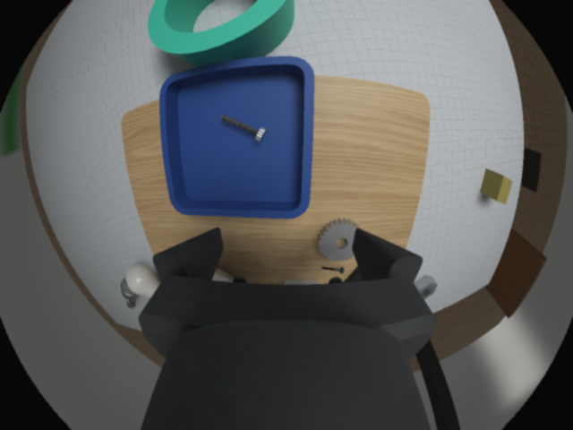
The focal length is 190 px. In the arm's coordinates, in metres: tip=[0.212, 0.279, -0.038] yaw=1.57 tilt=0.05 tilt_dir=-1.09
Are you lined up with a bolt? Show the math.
Bolt: at (245, 127)
Going straight down, the gripper lands at: (289, 215)
Error right in the picture ≈ -0.033 m
Error up in the picture ≈ 0.067 m
Picture right, in the arm's axes = (cos(yaw), sin(yaw)) = (cos(1.57), sin(1.57)) = (0.001, 1.000)
Picture up, in the arm's axes = (-sin(yaw), cos(yaw)) = (-1.000, 0.001)
Move = error right * picture right + error up * picture up = -0.033 * (0.001, 1.000) + 0.067 * (-1.000, 0.001) = (-0.067, -0.033) m
Target = tip + move = (0.212, 0.279) + (-0.067, -0.033) = (0.145, 0.246) m
Length of the move = sqrt((-0.067)^2 + (-0.033)^2) = 0.075 m
Lined up (within 0.02 m)? 0.075 >= 0.02, so no
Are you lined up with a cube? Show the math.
Cube: at (493, 188)
Going straight down, the gripper lands at: (289, 215)
Error right in the picture ≈ 0.237 m
Error up in the picture ≈ 0.039 m
Picture right, in the arm's axes = (cos(yaw), sin(yaw)) = (cos(1.57), sin(1.57)) = (0.001, 1.000)
Picture up, in the arm's axes = (-sin(yaw), cos(yaw)) = (-1.000, 0.001)
Move = error right * picture right + error up * picture up = 0.237 * (0.001, 1.000) + 0.039 * (-1.000, 0.001) = (-0.039, 0.237) m
Target = tip + move = (0.212, 0.279) + (-0.039, 0.237) = (0.173, 0.516) m
Length of the move = sqrt((-0.039)^2 + 0.237^2) = 0.240 m
Lined up (within 0.02 m)? 0.240 >= 0.02, so no
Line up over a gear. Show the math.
Gear: at (332, 235)
Going straight down, the gripper lands at: (289, 215)
Error right in the picture ≈ 0.039 m
Error up in the picture ≈ -0.024 m
Picture right, in the arm's axes = (cos(yaw), sin(yaw)) = (cos(1.57), sin(1.57)) = (0.001, 1.000)
Picture up, in the arm's axes = (-sin(yaw), cos(yaw)) = (-1.000, 0.001)
Move = error right * picture right + error up * picture up = 0.039 * (0.001, 1.000) + (-0.024) * (-1.000, 0.001) = (0.024, 0.039) m
Target = tip + move = (0.212, 0.279) + (0.024, 0.039) = (0.236, 0.318) m
Length of the move = sqrt(0.024^2 + 0.039^2) = 0.046 m
Lined up to begin with (within 0.02 m)? 0.046 >= 0.02, so no
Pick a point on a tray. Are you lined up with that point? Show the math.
Tray: at (230, 154)
Going straight down, the gripper lands at: (289, 215)
Error right in the picture ≈ -0.050 m
Error up in the picture ≈ 0.046 m
Picture right, in the arm's axes = (cos(yaw), sin(yaw)) = (cos(1.57), sin(1.57)) = (0.001, 1.000)
Picture up, in the arm's axes = (-sin(yaw), cos(yaw)) = (-1.000, 0.001)
Move = error right * picture right + error up * picture up = -0.050 * (0.001, 1.000) + 0.046 * (-1.000, 0.001) = (-0.046, -0.050) m
Target = tip + move = (0.212, 0.279) + (-0.046, -0.050) = (0.166, 0.229) m
Length of the move = sqrt((-0.046)^2 + (-0.050)^2) = 0.068 m
Lined up (within 0.02 m)? 0.068 >= 0.02, so no
